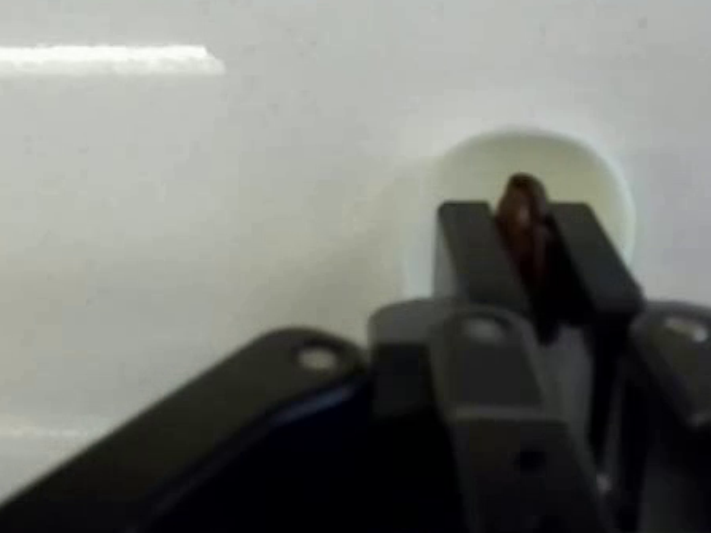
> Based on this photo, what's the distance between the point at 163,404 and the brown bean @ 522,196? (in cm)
Roughly 7.7 cm in a straight line.
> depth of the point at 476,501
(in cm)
9.4 cm from the camera.
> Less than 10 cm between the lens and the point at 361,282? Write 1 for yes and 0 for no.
0
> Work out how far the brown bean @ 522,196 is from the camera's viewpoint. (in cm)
The camera is 17.3 cm from the brown bean @ 522,196.
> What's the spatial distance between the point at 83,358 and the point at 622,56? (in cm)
Around 10.4 cm, point to point.
